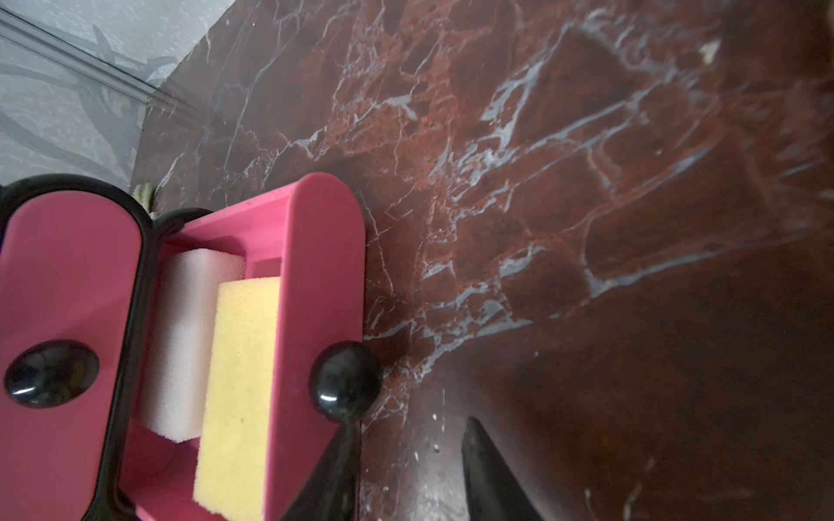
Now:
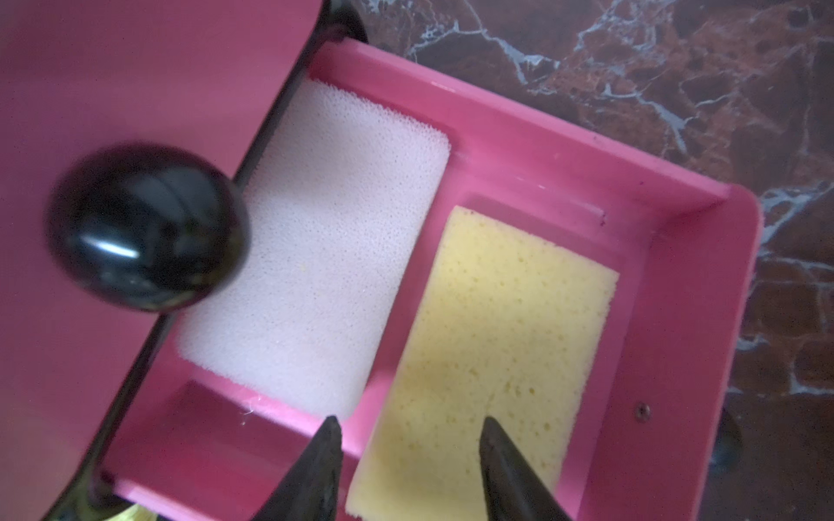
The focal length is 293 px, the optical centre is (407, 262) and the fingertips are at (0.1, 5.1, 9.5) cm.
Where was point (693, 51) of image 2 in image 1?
[403, 35]
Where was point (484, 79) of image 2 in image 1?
[293, 172]
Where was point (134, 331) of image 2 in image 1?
[97, 420]
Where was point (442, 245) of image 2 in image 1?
[217, 311]
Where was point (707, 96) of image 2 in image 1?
[422, 58]
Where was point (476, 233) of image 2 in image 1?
[228, 295]
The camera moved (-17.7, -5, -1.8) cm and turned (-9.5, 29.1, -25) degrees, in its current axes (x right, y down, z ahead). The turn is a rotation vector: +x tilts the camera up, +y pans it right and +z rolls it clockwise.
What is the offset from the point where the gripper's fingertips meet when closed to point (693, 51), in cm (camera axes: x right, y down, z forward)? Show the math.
Same point in image 1: (403, 35)
Lens distortion: small
Without the rotation = (403, 35) rotated by (9.5, -29.1, 25) degrees = (371, -80)
Parallax in x = 371 - 693 = -322 px
Pixels from centre = 371 - 407 = -36 px
Depth = (focal length * move right - pixels from centre * move ahead) / parallax = (293 * (-17.7) - (-36) * (-1.8)) / (-322) = (-5186.1 - 64.8) / (-322) = -5250.9 / (-322) = 16.3 cm
Right of the camera ~ 16.0 cm
Down from the camera ~ -11.0 cm
From the fingertips = (right, down, depth) - fingertips = (16.0, -11.0, 16.3) - (0.1, 5.1, 9.5) = (15.9, -16.1, 6.8) cm
Is that point where the fingertips would close? no
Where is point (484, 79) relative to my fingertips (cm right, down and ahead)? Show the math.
Same point in image 1: (293, 172)
Lens distortion: small
Without the rotation = (293, 172) rotated by (9.5, -29.1, 25) degrees = (136, -41)
Parallax in x = 136 - 484 = -348 px
Pixels from centre = 136 - 407 = -271 px
Depth = (focal length * move right - pixels from centre * move ahead) / parallax = (293 * (-17.7) - (-271) * (-1.8)) / (-348) = (-5186.1 - 487.8) / (-348) = -5673.9 / (-348) = 16.3 cm
Right of the camera ~ 4.3 cm
Down from the camera ~ -9.6 cm
From the fingertips = (right, down, depth) - fingertips = (4.3, -9.6, 16.3) - (0.1, 5.1, 9.5) = (4.2, -14.7, 6.8) cm
Is that point where the fingertips would close? no
